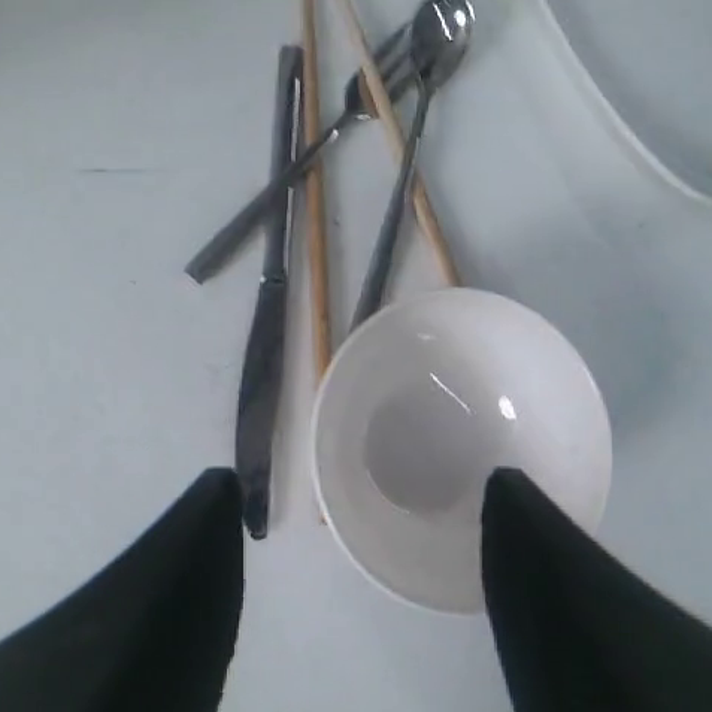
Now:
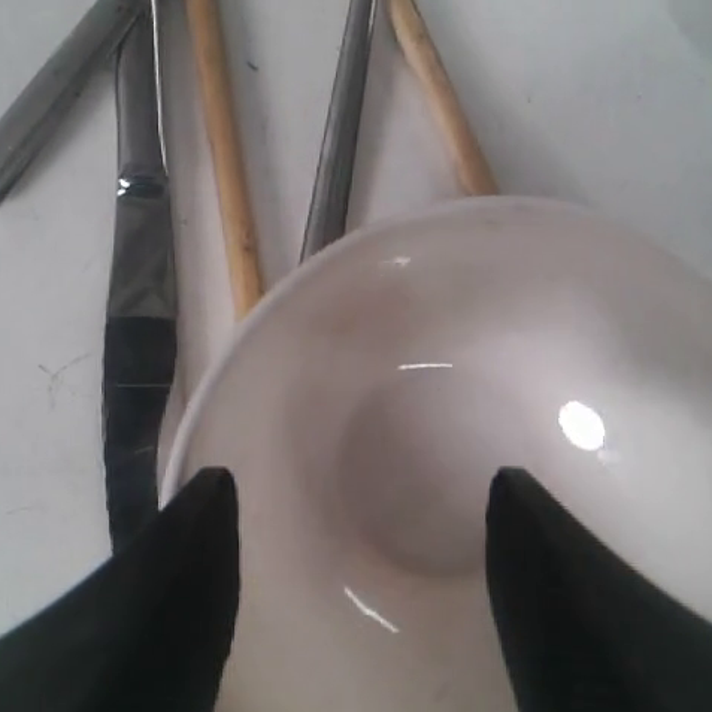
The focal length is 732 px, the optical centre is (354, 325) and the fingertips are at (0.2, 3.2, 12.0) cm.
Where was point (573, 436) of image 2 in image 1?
[505, 412]
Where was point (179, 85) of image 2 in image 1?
[298, 230]
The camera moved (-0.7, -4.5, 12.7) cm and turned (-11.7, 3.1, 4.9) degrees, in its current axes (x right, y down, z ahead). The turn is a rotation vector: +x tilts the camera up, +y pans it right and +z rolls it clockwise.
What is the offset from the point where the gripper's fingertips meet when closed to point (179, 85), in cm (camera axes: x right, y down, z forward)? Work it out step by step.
Match in image 1: (298, 230)
Lens distortion: small
Corrected for the turn = (298, 230) rotated by (11.7, -3.1, -4.9) degrees = (239, 78)
Disparity in x = 239 - 179 = 60 px
Pixels from centre = 239 - 354 = -115 px
Depth = (focal length * move right - pixels from centre * move ahead) / disparity = (732 * (-0.7) - (-115) * 12.7) / 60 = (-512.4 - (-1460.5)) / 60 = 948.1 / 60 = 15.8 cm
Right of the camera = (x - centre x) * depth / focal length = (179 - 354) * 15.8 / 732 = -3.8 cm
Down from the camera = (y - centre y) * depth / focal length = (85 - 325) * 15.8 / 732 = -5.2 cm
Offset = (right, down, depth) - fingertips = (-3.8, -5.2, 15.8) - (0.2, 3.2, 12.0) = (-4.0, -8.4, 3.8) cm
Between the fingers? no
